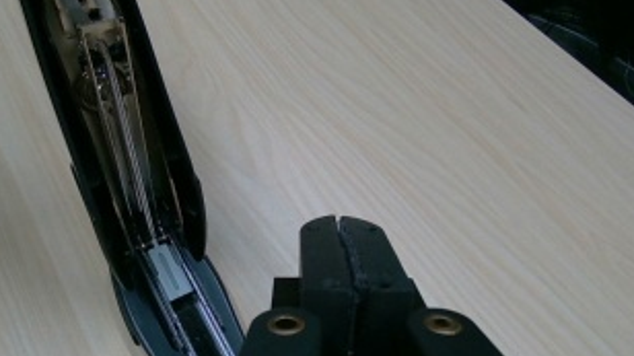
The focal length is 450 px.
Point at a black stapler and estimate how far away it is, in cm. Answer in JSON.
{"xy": [138, 186], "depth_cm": 19.5}
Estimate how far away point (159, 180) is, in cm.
20.2
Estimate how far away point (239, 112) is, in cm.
33.0
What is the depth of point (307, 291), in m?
0.080
